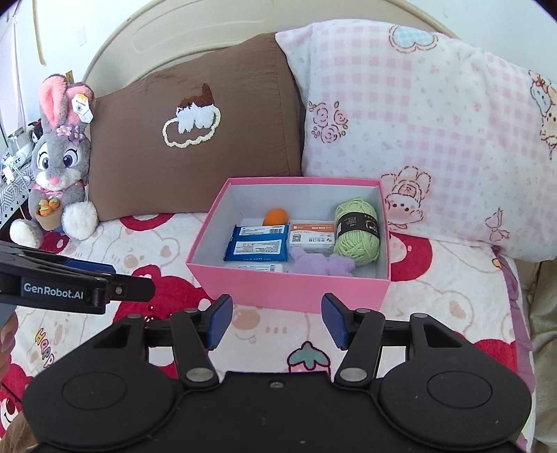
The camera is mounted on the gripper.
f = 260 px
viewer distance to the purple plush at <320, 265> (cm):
40.2
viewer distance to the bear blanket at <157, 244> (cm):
54.9
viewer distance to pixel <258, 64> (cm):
37.3
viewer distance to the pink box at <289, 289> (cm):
35.4
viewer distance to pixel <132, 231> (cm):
59.1
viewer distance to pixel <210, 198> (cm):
54.2
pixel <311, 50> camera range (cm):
33.9
